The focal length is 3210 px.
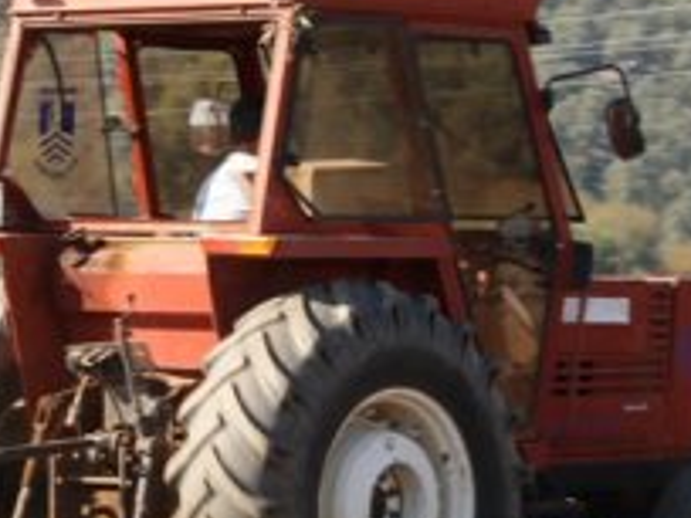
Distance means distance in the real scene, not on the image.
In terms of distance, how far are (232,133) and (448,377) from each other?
1299 mm

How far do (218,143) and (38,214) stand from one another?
67cm

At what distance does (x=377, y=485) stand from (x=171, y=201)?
5.20 ft

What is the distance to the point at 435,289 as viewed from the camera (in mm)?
10523

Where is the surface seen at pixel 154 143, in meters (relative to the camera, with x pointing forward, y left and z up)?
(11.19, 0.67, 0.40)

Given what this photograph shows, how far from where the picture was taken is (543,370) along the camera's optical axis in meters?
11.1

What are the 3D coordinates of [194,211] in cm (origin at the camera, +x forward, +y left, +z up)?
(1074, 50, 16)

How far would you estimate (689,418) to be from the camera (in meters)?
11.9

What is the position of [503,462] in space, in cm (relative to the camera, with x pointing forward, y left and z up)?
(1034, -50, -65)

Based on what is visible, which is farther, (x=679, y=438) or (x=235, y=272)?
(x=679, y=438)

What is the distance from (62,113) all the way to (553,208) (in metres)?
1.70

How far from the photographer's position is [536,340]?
36.3 ft

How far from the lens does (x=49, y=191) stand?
10.8m

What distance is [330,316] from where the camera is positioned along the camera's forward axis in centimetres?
973

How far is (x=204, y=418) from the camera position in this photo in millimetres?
9617

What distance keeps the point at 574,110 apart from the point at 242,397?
192ft

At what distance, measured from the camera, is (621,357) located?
11498 mm

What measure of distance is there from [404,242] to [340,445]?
0.68 metres

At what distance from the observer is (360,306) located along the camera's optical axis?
32.2 feet
